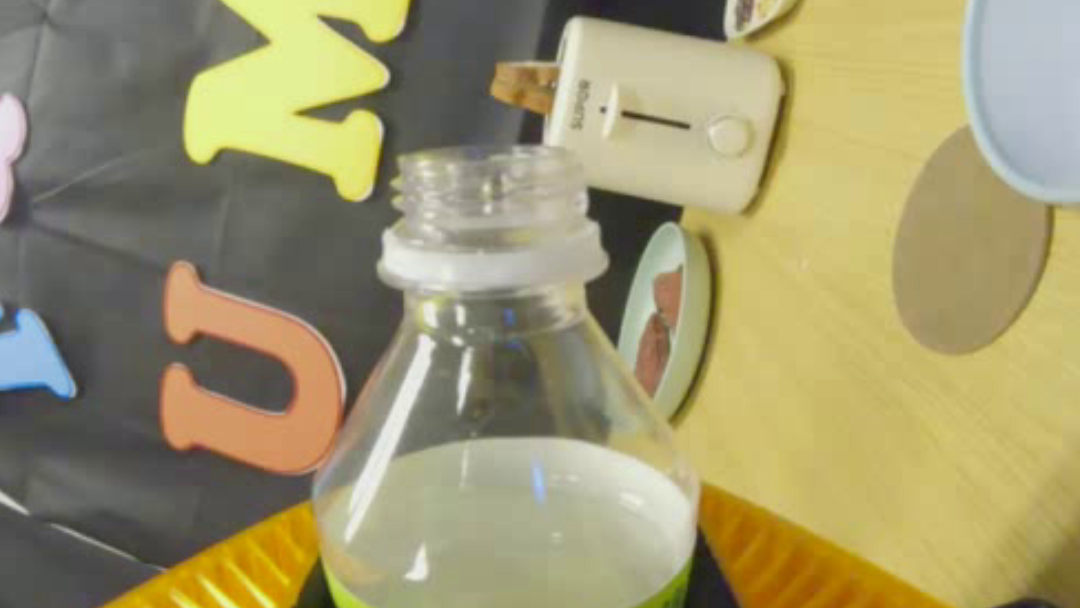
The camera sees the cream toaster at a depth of 0.468 m.
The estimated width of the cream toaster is 0.160 m.
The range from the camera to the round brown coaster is 0.251 m.
